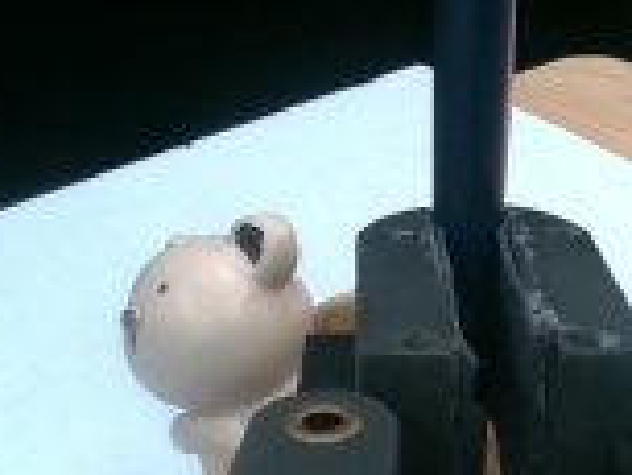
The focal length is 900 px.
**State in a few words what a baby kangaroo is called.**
A joey

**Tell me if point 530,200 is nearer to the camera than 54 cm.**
Yep.

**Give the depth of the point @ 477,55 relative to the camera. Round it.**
About 10 cm.

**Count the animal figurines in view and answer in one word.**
One

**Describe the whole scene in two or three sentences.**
A dark gripper holds an upright dark blue rod between its two jaws. To its left is a small cream-colored bear figurine, in front of a large white, flat surface. Wood grain shows at the upper right, and the background is black.

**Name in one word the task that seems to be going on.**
Grasping

